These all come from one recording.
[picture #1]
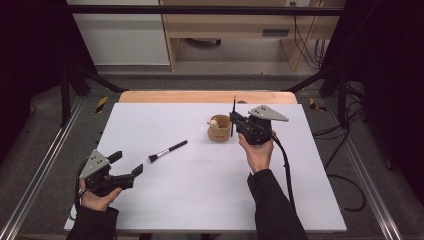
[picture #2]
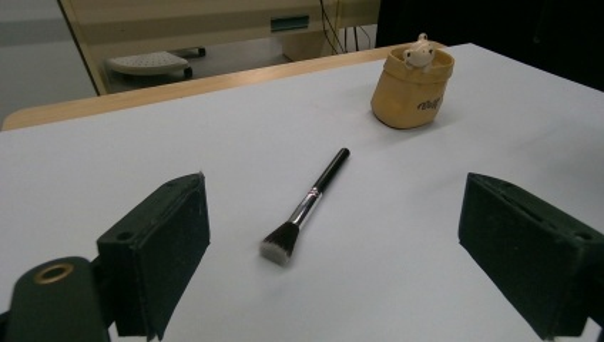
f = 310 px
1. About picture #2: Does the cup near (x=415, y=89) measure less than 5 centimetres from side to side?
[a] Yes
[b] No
[b] No
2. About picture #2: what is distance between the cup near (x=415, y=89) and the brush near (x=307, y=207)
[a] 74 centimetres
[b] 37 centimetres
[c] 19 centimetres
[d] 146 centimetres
[c] 19 centimetres
